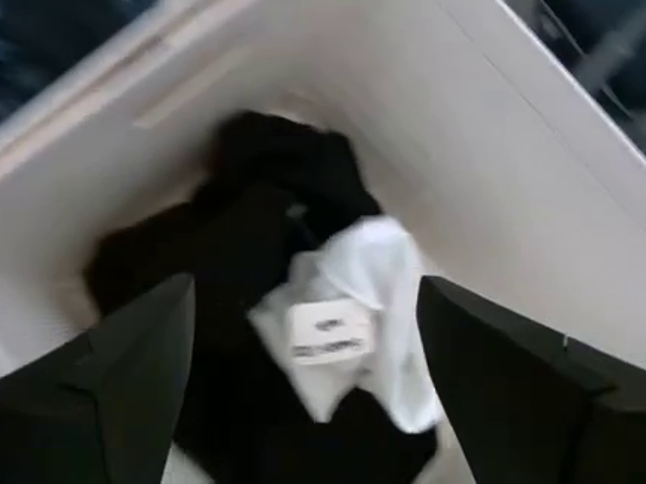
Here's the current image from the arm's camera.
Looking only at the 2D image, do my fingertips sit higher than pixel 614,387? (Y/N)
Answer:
Y
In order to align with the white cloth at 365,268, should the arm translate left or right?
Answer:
right
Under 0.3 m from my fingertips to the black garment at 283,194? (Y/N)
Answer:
Y
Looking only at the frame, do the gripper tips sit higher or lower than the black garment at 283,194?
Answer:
lower
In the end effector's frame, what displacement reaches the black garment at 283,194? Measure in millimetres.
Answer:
left: 1 mm; down: 40 mm; forward: 197 mm
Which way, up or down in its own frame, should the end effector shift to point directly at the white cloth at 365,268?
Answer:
down
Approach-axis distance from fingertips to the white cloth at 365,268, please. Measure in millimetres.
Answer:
156 mm
